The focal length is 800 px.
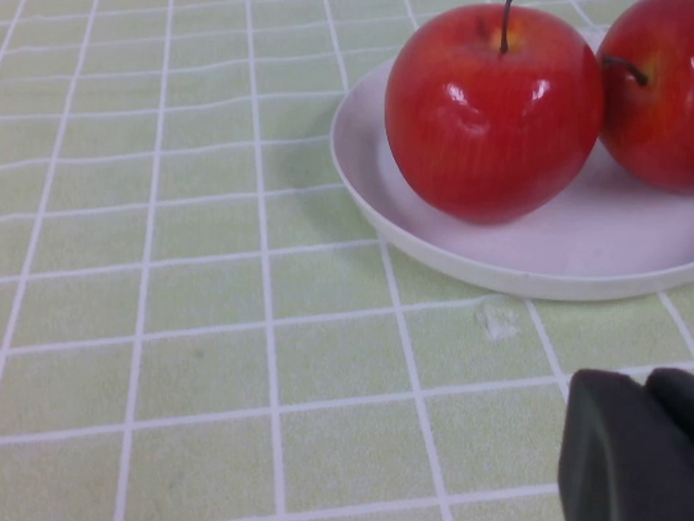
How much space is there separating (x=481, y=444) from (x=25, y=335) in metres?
0.168

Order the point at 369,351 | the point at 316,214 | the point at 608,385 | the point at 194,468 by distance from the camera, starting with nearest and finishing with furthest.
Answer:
the point at 608,385, the point at 194,468, the point at 369,351, the point at 316,214

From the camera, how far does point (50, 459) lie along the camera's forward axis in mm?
251

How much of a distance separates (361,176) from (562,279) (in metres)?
0.100

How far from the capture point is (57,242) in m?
0.330

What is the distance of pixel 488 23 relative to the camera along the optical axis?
0.296 metres

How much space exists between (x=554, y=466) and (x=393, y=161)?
160mm

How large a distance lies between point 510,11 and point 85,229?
19.3cm

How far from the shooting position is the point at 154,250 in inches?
12.75

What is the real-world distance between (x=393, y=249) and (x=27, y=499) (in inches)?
6.22

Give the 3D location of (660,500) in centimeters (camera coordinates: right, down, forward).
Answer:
(3.0, 2.3, 7.7)

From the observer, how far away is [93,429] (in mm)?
259

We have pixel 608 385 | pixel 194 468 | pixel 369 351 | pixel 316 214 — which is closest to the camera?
pixel 608 385

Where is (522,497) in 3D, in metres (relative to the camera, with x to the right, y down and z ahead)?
(0.051, 0.069, 0.234)

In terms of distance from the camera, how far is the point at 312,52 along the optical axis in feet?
1.452

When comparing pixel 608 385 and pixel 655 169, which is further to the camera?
pixel 655 169

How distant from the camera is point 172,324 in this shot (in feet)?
0.959

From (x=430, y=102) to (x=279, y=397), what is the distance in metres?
0.116

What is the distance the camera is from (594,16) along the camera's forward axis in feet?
1.494

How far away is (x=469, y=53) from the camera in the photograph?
0.937ft

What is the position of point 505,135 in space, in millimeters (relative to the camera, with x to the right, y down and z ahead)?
(55, -43, 279)

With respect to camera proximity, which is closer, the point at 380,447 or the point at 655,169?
the point at 380,447

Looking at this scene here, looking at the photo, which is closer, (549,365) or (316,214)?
(549,365)
